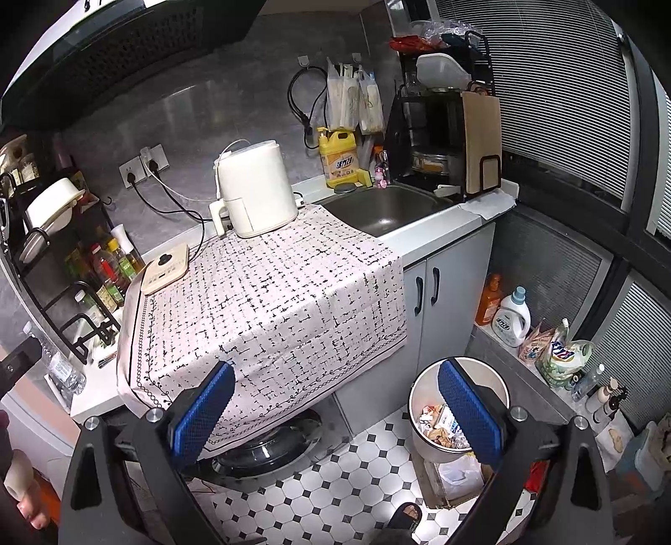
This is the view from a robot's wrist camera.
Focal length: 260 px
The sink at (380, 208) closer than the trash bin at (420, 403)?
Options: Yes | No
No
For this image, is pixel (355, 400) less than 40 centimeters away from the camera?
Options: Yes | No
No
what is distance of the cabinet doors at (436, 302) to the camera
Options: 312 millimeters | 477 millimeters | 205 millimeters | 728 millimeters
728 millimeters
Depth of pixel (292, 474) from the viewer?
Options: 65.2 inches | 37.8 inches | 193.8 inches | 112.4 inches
37.8 inches
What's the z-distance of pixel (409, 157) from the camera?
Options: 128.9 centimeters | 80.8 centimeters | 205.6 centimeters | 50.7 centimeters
80.8 centimeters
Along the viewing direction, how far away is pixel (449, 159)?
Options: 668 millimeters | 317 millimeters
668 millimeters
